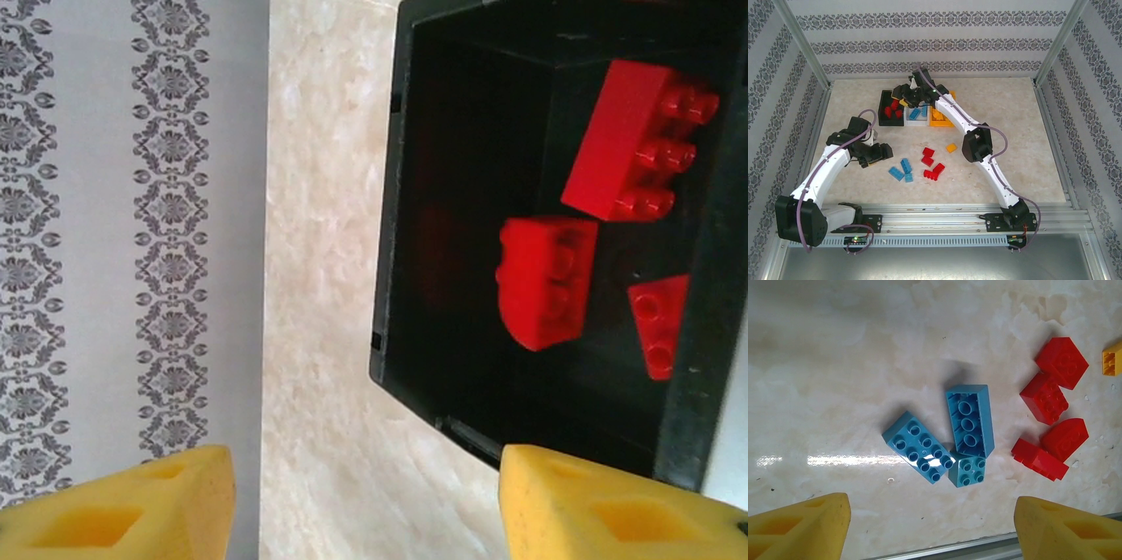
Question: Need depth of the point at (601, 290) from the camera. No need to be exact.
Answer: 21 cm

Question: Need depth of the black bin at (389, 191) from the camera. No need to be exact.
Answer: 19 cm

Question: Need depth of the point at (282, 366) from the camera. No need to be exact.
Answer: 47 cm

